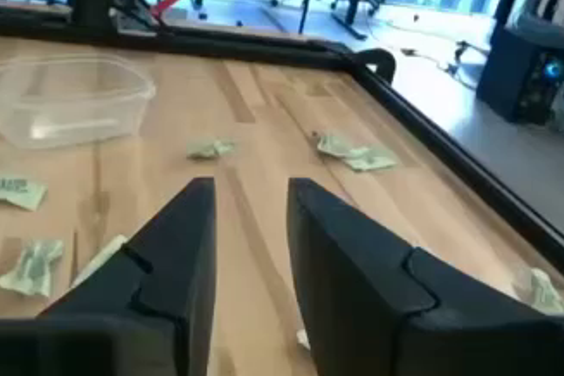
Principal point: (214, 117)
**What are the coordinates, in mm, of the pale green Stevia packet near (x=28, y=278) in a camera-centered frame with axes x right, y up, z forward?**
-102, -93, 313

